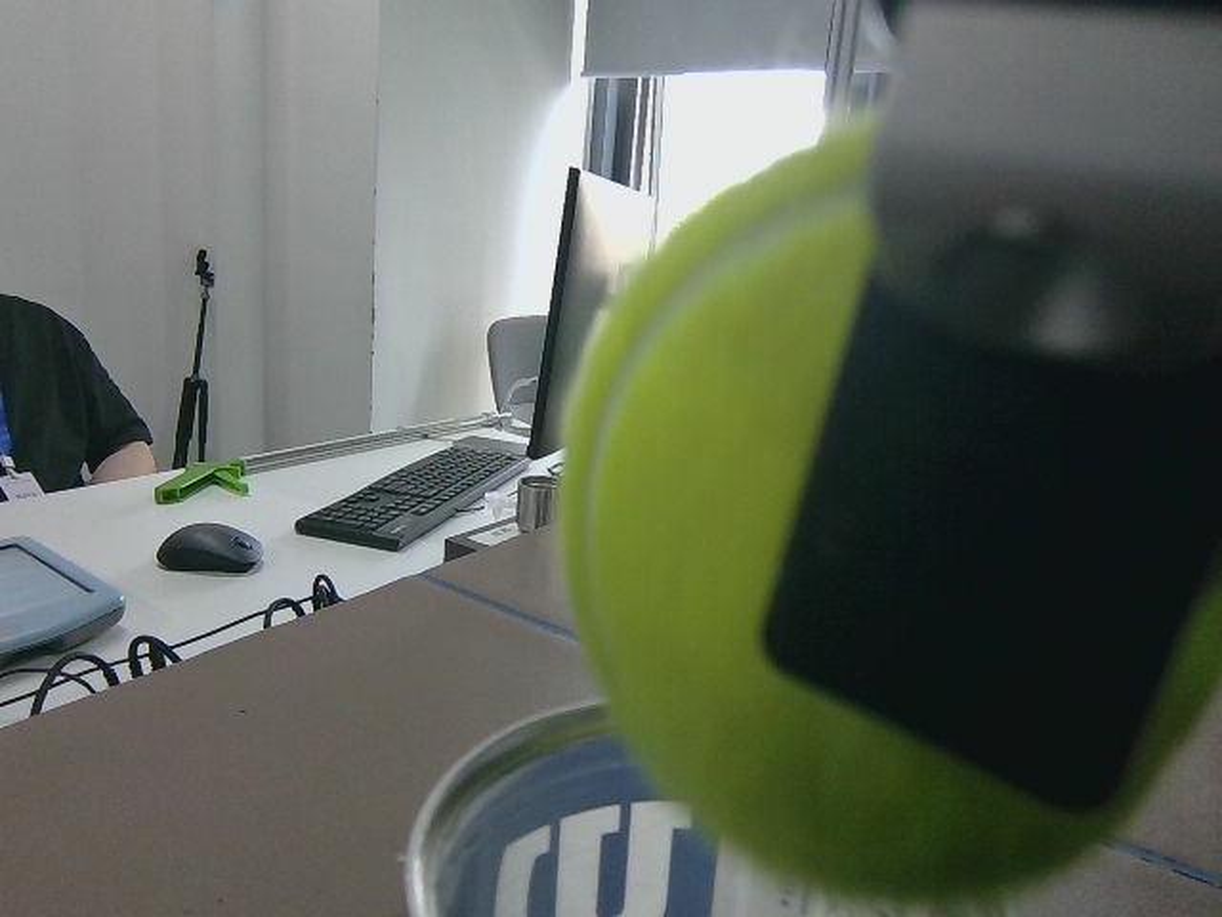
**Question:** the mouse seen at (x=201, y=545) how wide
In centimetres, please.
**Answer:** ~5.6 cm

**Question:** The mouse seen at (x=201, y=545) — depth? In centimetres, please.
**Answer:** ~95.5 cm

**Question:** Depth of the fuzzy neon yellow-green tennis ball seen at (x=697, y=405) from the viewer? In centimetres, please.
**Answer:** ~11.3 cm

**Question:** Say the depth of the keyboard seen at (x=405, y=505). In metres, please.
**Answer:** ~1.164 m

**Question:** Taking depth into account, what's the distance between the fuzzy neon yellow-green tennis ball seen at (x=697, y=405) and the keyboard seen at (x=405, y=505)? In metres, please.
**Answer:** ~1.090 m

